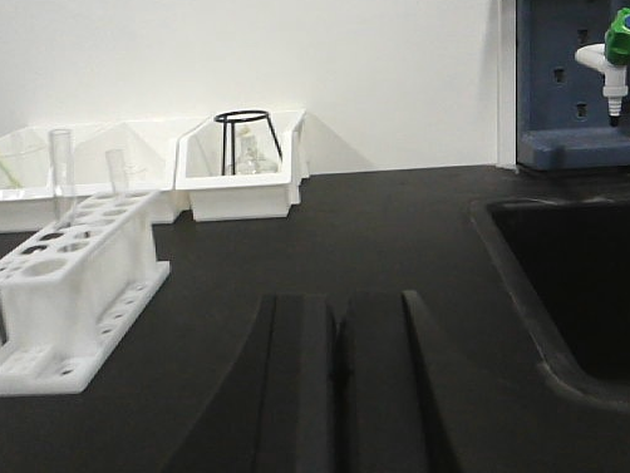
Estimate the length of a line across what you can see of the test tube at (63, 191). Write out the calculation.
Real size ~ 9.1 cm
Edges: (59, 129), (66, 227)
Size in pixels = sqrt((66 - 59)**2 + (227 - 129)**2) = 98 px
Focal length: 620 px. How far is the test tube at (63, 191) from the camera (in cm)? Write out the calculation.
Depth = focal length * real size / size in pixels = 620 * 9.1 / 98 = 57.6 cm
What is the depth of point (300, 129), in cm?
98.1
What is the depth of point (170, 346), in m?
0.54
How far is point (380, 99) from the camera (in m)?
1.02
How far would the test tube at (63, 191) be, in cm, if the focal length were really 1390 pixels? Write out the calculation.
Depth = focal length * real size / size in pixels = 1390 * 9.1 / 98 = 129.1 cm
